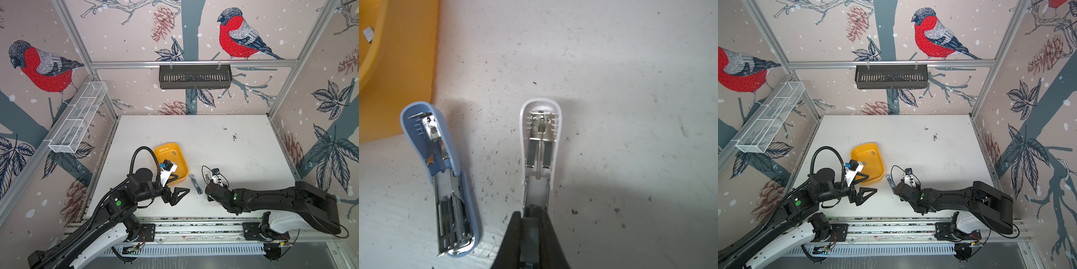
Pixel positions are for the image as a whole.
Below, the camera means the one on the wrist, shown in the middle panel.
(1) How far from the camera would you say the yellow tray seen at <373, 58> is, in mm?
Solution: 89 mm.
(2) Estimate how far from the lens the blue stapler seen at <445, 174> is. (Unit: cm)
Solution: 11.6 cm.
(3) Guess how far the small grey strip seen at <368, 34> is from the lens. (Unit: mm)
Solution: 180 mm.
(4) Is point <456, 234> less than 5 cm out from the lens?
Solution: Nope.
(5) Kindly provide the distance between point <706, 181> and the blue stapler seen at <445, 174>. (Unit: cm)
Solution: 19.5 cm.
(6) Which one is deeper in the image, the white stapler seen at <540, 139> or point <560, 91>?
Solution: Point <560, 91>.
